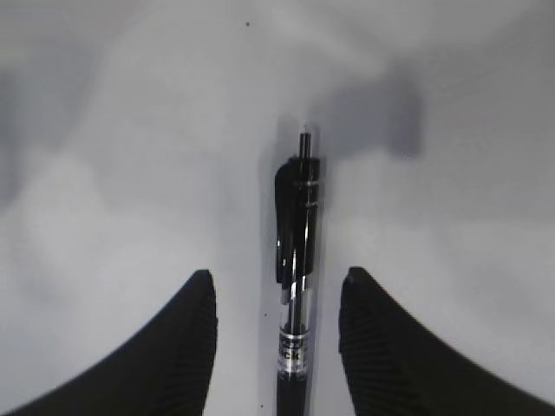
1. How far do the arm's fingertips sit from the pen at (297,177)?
42 mm
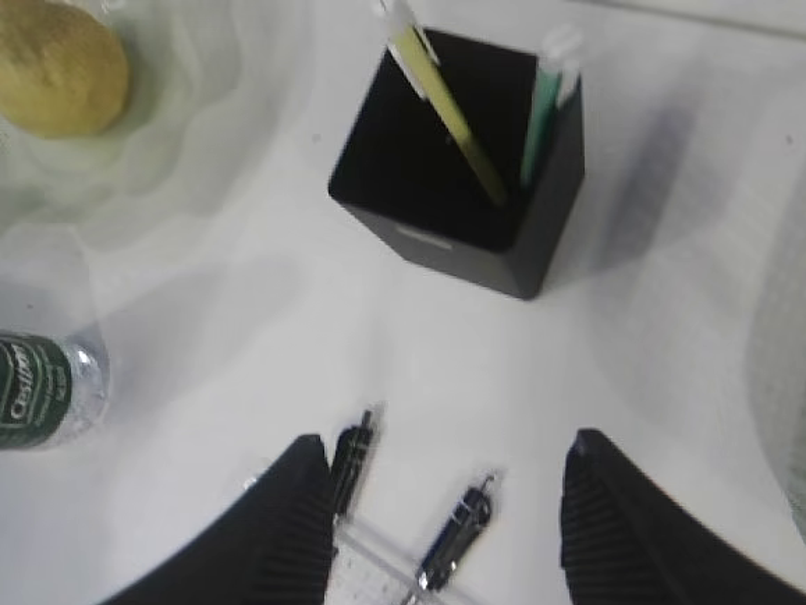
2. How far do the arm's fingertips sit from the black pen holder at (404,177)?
200 mm
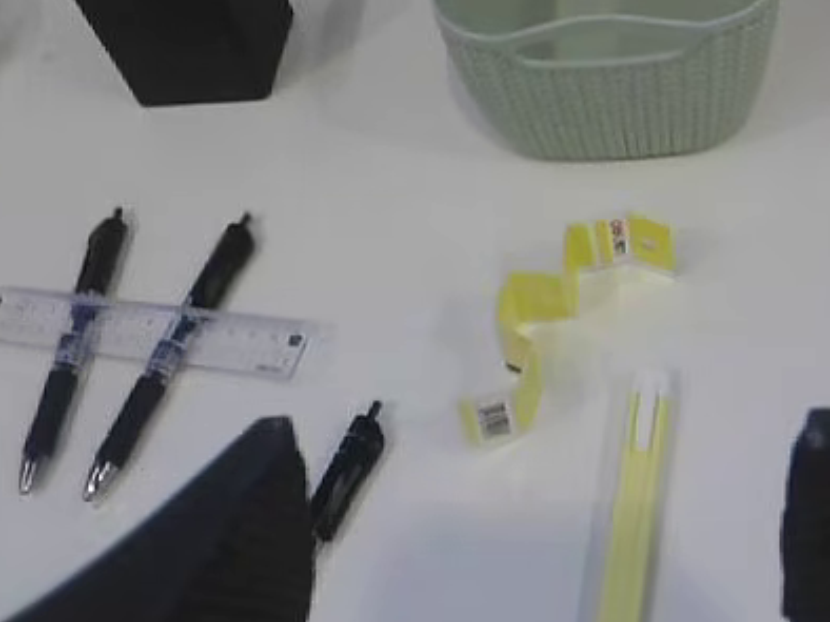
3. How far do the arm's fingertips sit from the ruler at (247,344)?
348 mm
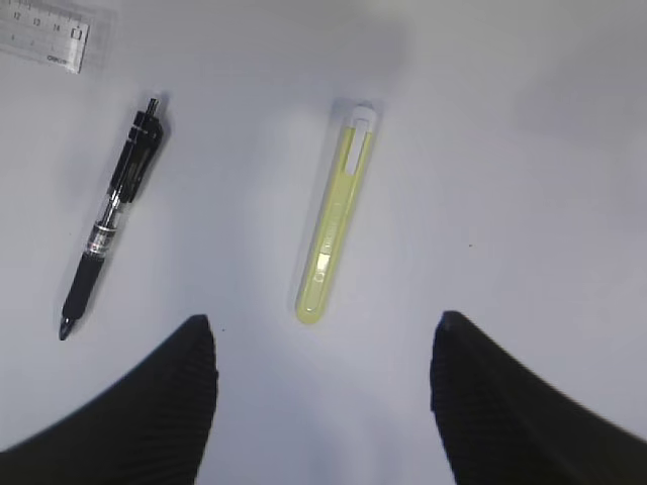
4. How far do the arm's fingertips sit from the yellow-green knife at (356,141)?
160 mm
